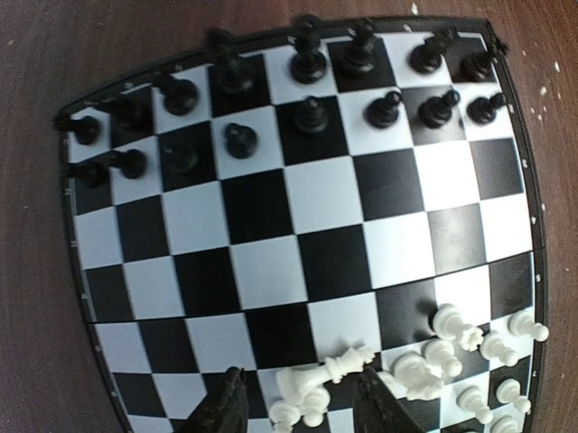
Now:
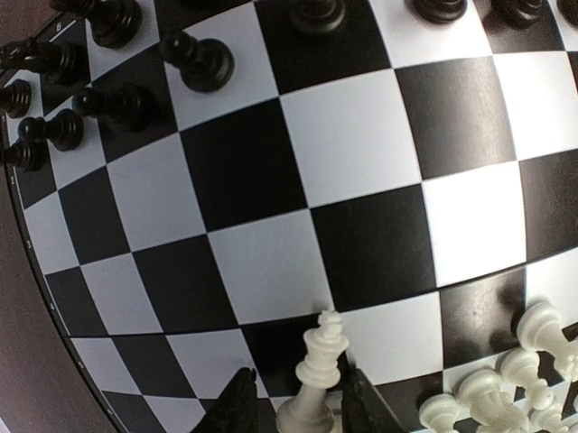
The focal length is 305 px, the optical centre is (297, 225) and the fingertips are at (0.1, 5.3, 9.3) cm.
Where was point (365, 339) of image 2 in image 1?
[325, 323]
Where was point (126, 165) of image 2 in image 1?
[177, 196]
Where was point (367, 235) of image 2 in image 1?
[329, 253]
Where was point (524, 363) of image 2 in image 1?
[440, 347]
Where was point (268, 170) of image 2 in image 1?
[273, 210]
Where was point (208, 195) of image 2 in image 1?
[232, 222]
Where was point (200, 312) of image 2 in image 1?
[214, 301]
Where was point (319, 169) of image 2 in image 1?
[303, 211]
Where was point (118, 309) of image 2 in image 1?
[149, 298]
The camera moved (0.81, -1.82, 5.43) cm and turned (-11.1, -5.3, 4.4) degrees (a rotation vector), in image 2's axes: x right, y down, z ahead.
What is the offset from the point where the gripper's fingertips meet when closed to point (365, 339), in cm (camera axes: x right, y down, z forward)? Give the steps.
In image 1: (325, 323)
Lens distortion: small
Without the rotation = (325, 323) rotated by (11.1, 5.3, -4.4) degrees = (357, 258)
Disparity in y = 258 - 339 = -81 px
Pixels from centre = 258 - 225 = 33 px
Depth = (focal length * move down - pixels from centre * move ahead) / disparity = (305 * (-1.82) - 33 * 5.43) / (-81) = (-555.1 - 179.19) / (-81) = -734.29 / (-81) = 9.1 cm
Right of the camera ≈ 2.2 cm
Down from the camera ≈ 3.6 cm
From the fingertips = (right, down, depth) - fingertips = (2.2, 3.6, 9.1) - (0.1, 5.3, 9.3) = (2.1, -1.7, -0.2) cm
Would closing now pinch that exact spot? maybe
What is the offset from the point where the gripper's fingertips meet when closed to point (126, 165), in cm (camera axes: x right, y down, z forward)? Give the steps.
In image 1: (177, 196)
Lens distortion: too large to triangulate
Estimated depth ≈ 8.8 cm
Right of the camera ≈ -5.6 cm
Down from the camera ≈ -2.0 cm
From the fingertips = (right, down, depth) - fingertips = (-5.6, -2.0, 8.8) - (0.1, 5.3, 9.3) = (-5.7, -7.3, -0.5) cm
Would closing now pinch that exact spot? no
